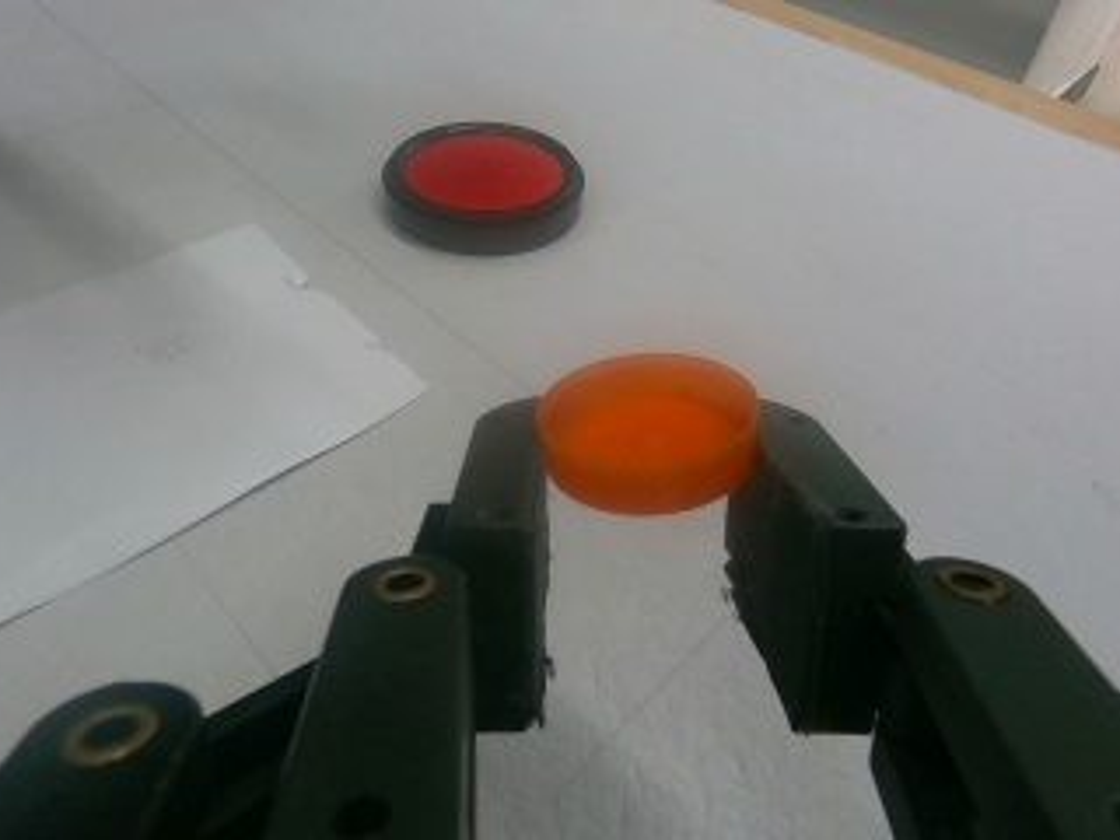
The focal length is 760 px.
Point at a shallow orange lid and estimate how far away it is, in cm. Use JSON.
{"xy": [649, 418], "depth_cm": 10.8}
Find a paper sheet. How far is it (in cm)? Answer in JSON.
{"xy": [57, 428], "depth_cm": 18.7}
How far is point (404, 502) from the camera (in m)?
0.179
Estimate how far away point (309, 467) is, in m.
0.184
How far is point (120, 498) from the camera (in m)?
0.174
